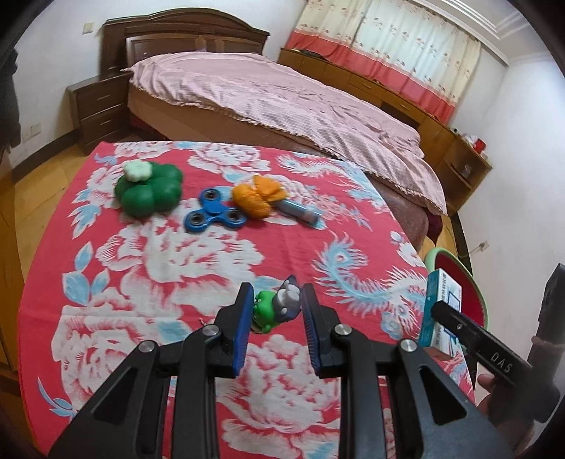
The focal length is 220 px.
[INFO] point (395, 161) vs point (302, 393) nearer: Point (302, 393).
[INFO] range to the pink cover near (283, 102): 81.8 centimeters.
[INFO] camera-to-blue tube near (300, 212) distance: 28.0 centimeters.
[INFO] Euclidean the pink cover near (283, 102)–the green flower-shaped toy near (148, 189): 81.0 centimeters.
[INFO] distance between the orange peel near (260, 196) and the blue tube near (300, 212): 5.6 centimeters.
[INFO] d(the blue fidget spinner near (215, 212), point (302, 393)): 20.9 centimeters.
